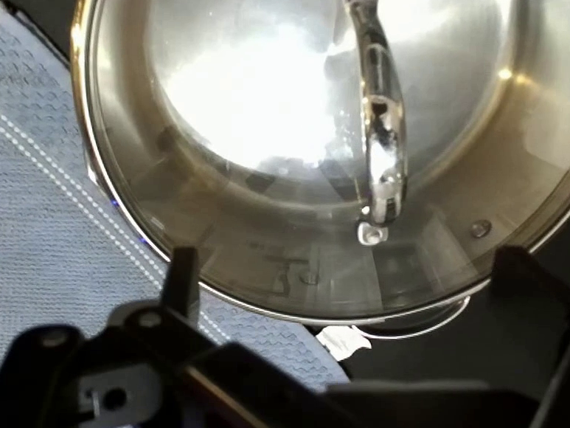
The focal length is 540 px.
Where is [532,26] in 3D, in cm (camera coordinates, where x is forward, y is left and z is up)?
(34.5, -15.2, 11.6)

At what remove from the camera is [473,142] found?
0.380 metres

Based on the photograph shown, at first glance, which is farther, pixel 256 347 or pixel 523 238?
pixel 256 347

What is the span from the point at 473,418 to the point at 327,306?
0.226 metres

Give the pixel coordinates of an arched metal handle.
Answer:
(381, 106)

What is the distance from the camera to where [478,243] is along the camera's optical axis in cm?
32.8

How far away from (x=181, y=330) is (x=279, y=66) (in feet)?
0.906

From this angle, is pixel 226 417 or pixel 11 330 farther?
pixel 11 330

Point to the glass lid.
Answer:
(287, 169)

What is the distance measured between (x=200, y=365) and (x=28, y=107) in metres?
0.319

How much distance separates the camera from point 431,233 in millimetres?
359

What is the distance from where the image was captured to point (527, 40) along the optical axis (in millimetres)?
350

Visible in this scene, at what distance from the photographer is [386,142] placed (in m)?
0.203

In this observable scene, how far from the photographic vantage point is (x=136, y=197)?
0.953 feet

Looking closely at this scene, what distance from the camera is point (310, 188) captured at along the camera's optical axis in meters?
0.398

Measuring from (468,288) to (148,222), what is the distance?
0.583 feet

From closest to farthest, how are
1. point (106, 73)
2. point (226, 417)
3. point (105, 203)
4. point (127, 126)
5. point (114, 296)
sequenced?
1. point (226, 417)
2. point (106, 73)
3. point (127, 126)
4. point (105, 203)
5. point (114, 296)

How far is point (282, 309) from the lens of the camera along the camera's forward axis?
30.7 centimetres

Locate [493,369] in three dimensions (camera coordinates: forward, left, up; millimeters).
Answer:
(501, -187, -140)
